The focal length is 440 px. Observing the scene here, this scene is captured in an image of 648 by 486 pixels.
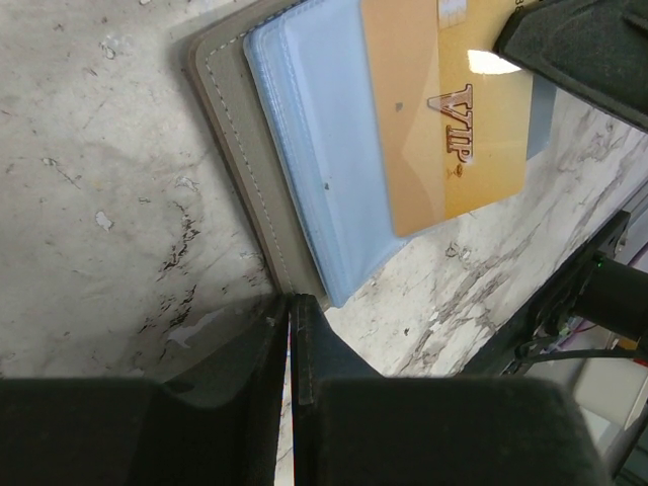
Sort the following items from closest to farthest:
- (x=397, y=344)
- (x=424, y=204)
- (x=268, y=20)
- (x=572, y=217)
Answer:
1. (x=268, y=20)
2. (x=424, y=204)
3. (x=397, y=344)
4. (x=572, y=217)

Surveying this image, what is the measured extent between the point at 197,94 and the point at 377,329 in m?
0.139

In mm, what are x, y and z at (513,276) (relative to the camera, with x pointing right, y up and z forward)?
(134, -24, 313)

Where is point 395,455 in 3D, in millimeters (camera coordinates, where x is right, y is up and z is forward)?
(5, -15, 31)

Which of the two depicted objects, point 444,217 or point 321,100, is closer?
point 321,100

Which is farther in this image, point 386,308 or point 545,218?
point 545,218

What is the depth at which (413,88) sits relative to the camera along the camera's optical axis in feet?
0.435

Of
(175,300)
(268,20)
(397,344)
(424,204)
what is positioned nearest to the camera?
(268,20)

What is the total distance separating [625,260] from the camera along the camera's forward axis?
22.92 inches

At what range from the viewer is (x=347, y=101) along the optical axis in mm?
119

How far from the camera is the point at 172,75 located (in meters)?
0.095

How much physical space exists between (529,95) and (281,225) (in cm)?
9.6

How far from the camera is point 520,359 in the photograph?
39.5cm

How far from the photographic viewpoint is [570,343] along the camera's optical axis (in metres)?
0.501

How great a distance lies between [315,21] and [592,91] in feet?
0.303

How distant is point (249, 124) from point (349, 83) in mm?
31

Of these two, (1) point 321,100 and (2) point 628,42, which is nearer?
(1) point 321,100

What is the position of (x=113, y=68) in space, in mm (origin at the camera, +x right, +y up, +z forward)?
(-42, 35, 87)

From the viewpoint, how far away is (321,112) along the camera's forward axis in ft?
0.378

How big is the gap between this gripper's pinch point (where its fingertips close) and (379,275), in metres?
0.053

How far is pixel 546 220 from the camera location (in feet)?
1.021

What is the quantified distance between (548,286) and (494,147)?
277 mm

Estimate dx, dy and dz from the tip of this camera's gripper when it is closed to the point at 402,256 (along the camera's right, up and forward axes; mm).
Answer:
(46, 14, 46)

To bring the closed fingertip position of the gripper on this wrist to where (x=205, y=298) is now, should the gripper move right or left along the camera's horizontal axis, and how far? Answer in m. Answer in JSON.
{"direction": "left", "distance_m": 0.023}

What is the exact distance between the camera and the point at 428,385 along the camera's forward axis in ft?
0.112

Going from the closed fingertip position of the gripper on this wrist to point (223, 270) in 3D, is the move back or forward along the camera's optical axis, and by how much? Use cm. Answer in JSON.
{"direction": "back", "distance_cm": 2.1}
